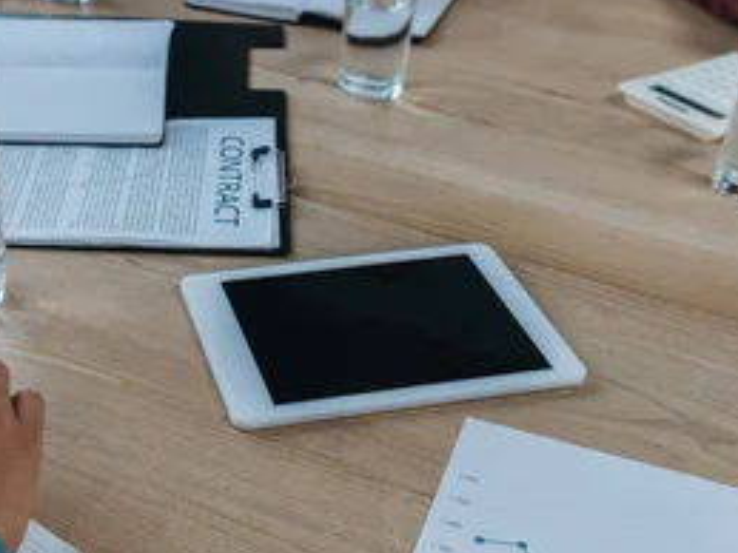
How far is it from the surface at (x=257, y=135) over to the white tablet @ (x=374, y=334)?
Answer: Approximately 26.9cm.
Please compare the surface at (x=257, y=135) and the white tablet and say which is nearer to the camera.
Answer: The white tablet.
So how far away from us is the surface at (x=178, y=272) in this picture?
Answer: Approximately 97.0cm.
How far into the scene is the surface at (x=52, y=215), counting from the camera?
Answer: Approximately 101.7cm.
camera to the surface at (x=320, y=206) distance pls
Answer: Approximately 102.9cm.
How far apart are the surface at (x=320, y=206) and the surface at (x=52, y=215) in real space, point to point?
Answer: Approximately 18.9cm.
